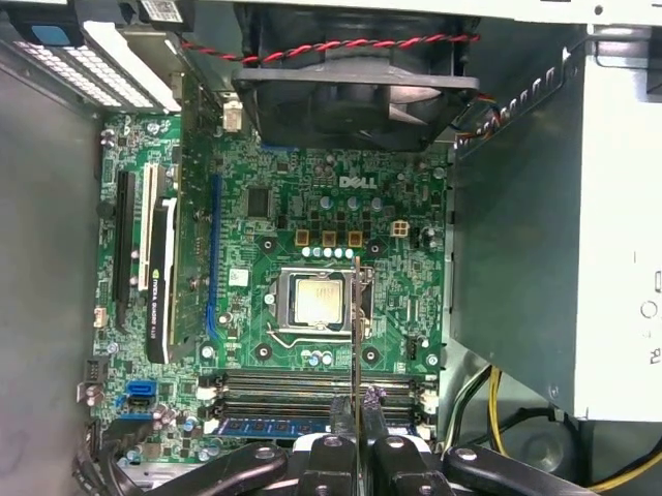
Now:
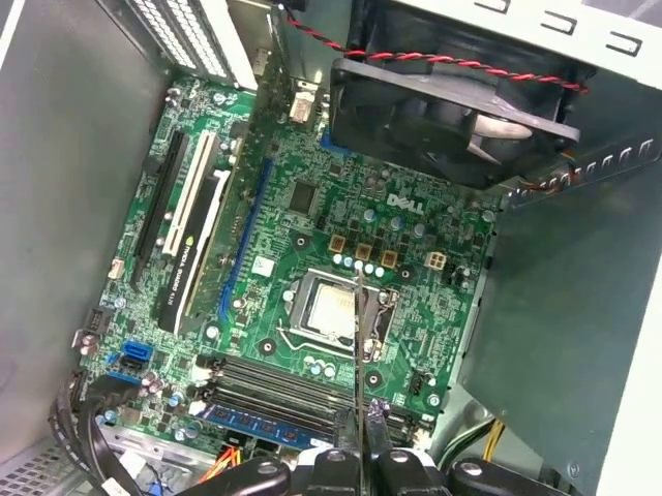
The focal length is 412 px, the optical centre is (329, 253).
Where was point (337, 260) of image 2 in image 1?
[307, 253]
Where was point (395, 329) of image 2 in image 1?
[378, 303]
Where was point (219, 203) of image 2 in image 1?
[174, 230]
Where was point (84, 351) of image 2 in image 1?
[90, 402]
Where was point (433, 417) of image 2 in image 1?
[436, 376]
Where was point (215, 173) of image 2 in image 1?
[163, 202]
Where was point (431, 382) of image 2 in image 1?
[425, 344]
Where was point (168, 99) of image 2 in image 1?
[104, 142]
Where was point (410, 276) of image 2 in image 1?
[380, 250]
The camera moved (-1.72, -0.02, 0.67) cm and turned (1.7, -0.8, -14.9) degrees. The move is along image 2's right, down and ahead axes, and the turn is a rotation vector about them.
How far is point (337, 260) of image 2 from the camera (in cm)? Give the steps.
In image 1: (307, 253)
Lens distortion: small
Without the rotation = (307, 253) rotated by (-1.7, 0.8, 14.9) degrees = (312, 260)
Disparity in x = 312 − 337 = -25 px
Pixels from centre = 312 − 329 = -17 px
Depth = (focal length × move right − pixels from centre × move ahead) ÷ disparity = (412 × (-1.72) − (-17) × 0.67) ÷ (-25) = (-708.64 − (-11.39)) ÷ (-25) = -697.25 ÷ (-25) = 27.9 cm
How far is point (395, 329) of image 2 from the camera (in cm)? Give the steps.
In image 1: (378, 303)
Lens distortion: small
Without the rotation = (378, 303) rotated by (-1.7, 0.8, 14.9) degrees = (368, 327)
Disparity in x = 368 − 395 = -27 px
Pixels from centre = 368 − 329 = 39 px
Depth = (focal length × move right − pixels from centre × move ahead) ÷ disparity = (412 × (-1.72) − 39 × 0.67) ÷ (-27) = (-708.64 − 26.13) ÷ (-27) = -734.77 ÷ (-27) = 27.2 cm
